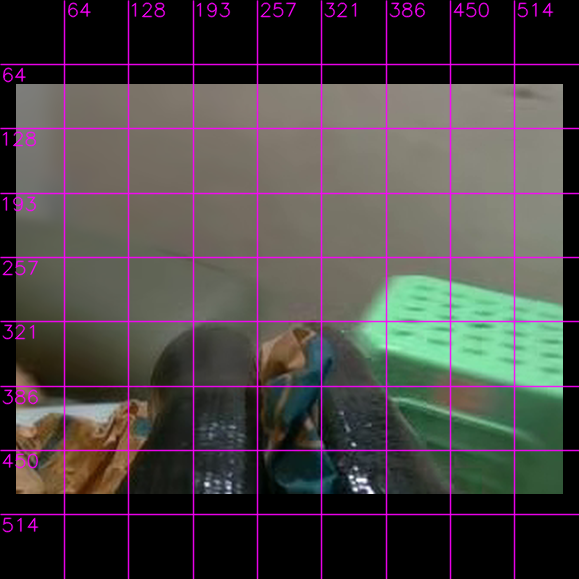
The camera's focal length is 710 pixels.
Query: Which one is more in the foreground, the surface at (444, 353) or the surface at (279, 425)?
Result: The nearer one is the surface at (279, 425).
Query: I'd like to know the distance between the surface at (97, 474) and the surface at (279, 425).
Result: Just about 0.053 m.
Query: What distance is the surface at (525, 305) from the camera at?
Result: Roughly 0.948 m.
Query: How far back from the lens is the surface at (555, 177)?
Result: I'd say 0.998 m.
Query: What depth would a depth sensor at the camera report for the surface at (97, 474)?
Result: Estimated at 0.109 m.
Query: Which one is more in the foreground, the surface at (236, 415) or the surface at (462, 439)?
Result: The surface at (236, 415) sits closer.
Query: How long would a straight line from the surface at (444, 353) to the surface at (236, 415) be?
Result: They're about 0.758 m apart.
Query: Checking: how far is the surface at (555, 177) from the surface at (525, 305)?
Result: roughly 0.188 m
